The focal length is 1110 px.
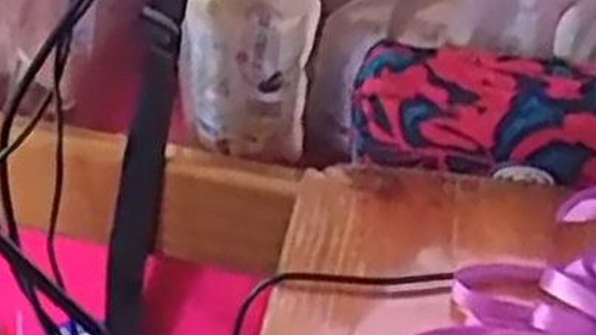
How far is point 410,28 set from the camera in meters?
0.653

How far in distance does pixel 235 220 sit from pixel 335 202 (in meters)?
0.086

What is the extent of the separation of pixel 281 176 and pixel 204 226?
6.5 cm

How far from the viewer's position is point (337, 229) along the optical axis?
21.90 inches

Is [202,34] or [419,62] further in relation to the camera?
[202,34]

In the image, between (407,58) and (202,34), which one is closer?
(407,58)

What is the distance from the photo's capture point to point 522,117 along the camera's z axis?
0.575 meters

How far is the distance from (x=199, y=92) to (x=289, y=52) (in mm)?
65

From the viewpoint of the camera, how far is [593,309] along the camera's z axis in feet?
1.524

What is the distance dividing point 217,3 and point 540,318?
28.0 centimetres

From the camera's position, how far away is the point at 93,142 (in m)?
0.633

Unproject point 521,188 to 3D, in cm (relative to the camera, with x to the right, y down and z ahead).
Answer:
(11.8, 1.1, 59.0)

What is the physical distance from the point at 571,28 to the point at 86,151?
284 mm

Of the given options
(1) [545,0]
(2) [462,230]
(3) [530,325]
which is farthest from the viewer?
(1) [545,0]

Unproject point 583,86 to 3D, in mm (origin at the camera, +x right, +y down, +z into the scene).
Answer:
(149, -42, 581)

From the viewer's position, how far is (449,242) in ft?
1.786

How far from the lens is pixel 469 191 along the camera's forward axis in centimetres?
58.8

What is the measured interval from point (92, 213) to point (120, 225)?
0.018m

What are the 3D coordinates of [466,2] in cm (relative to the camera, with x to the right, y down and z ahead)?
(9.7, -9.5, 64.4)

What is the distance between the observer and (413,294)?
1.649 ft

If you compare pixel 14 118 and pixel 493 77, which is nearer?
pixel 493 77

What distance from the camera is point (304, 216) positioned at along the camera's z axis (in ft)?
1.832

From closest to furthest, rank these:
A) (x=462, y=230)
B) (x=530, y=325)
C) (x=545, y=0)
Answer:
(x=530, y=325)
(x=462, y=230)
(x=545, y=0)
